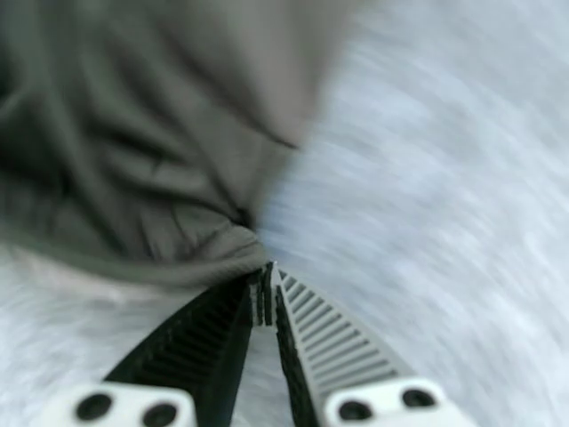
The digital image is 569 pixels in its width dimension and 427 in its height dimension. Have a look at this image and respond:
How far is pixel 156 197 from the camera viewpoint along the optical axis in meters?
0.113

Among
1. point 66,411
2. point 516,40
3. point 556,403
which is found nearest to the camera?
point 66,411

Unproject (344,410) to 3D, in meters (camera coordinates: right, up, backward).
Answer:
(0.012, -0.035, -0.071)

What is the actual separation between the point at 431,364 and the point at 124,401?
10.2 centimetres

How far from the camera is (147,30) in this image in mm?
101

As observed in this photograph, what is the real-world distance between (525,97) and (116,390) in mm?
113

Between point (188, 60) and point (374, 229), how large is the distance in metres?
0.068

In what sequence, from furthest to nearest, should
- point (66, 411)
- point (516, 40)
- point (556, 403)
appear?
point (556, 403) → point (516, 40) → point (66, 411)

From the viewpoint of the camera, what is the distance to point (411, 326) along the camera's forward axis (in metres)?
0.128

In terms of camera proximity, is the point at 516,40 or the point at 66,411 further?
the point at 516,40

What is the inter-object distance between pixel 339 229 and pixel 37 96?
8.8 centimetres

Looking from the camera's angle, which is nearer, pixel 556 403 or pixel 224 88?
pixel 224 88

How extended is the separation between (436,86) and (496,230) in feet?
0.148

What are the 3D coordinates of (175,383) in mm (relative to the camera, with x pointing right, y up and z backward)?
(-20, -34, -79)

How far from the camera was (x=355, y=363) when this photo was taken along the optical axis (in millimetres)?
83

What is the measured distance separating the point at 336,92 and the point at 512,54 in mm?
43

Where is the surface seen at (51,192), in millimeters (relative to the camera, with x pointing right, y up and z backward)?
(-63, 5, -114)

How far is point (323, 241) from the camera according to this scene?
0.118m

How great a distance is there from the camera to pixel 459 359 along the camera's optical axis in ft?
0.436

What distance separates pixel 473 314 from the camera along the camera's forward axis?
0.126 metres

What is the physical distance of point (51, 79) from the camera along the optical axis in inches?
4.10

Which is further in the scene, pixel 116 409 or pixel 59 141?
pixel 59 141

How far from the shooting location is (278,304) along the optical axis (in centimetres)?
10.8
